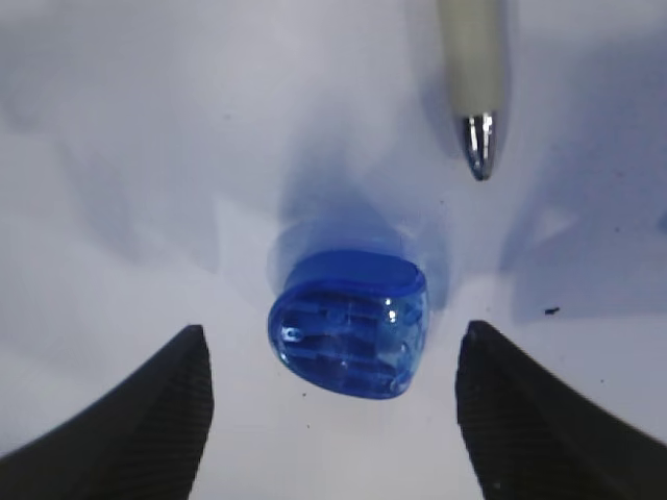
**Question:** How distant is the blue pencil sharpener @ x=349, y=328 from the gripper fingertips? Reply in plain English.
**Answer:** The gap from the gripper tips to the blue pencil sharpener @ x=349, y=328 is around 7 millimeters.

